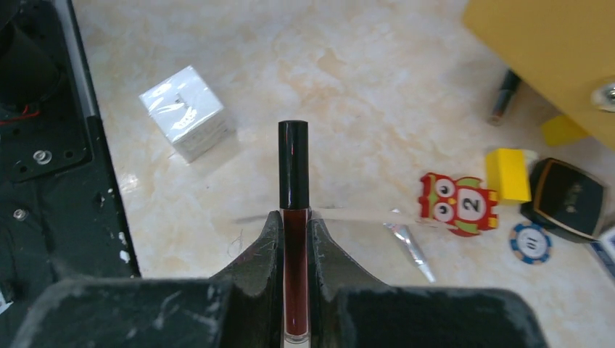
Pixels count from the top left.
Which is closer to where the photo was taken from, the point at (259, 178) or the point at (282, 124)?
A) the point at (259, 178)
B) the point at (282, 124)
B
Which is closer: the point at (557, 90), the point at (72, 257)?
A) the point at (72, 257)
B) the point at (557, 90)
B
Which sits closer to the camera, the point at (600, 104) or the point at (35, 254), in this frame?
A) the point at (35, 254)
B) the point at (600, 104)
B
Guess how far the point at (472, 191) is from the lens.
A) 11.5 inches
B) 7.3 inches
A
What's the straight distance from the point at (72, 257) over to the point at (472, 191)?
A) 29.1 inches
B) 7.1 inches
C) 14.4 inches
C
